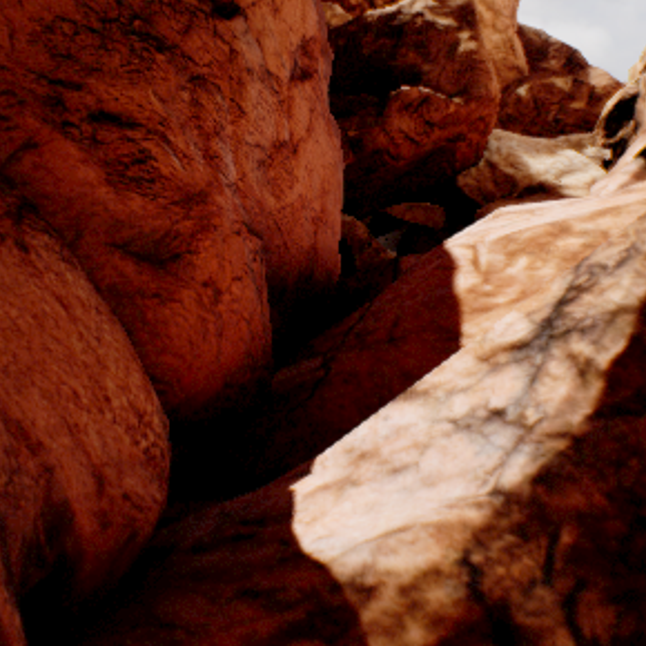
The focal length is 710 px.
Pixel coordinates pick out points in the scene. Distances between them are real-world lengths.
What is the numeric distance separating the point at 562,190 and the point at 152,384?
30597 millimetres

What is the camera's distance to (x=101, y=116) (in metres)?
11.0

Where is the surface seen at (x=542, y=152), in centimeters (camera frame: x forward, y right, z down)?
(4084, 1264, -1012)

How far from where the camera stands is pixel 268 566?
798 centimetres

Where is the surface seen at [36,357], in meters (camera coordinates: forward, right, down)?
(7.73, -3.12, 0.32)

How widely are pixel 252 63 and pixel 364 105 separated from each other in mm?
19625

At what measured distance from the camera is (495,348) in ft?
30.7

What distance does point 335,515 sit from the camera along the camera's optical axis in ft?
28.6

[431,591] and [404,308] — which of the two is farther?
[404,308]

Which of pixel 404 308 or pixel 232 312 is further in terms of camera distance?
pixel 404 308

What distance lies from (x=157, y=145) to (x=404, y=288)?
6277 mm

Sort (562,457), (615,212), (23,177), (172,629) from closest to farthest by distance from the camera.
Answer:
(172,629)
(562,457)
(23,177)
(615,212)

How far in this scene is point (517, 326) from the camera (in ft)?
30.6

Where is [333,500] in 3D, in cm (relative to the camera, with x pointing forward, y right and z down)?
(914, 9, 206)

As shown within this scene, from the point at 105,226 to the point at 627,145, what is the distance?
36.5 metres

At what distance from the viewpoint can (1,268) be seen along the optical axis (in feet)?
26.2

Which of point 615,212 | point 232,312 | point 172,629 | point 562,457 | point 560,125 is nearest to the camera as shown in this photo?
point 172,629

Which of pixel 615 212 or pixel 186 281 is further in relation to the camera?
pixel 615 212

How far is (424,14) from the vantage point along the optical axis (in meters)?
35.8

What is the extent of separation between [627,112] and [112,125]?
36.7 m

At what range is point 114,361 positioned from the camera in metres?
9.14

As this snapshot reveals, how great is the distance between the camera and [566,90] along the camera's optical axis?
2008 inches

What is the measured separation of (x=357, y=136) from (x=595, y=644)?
95.8 ft
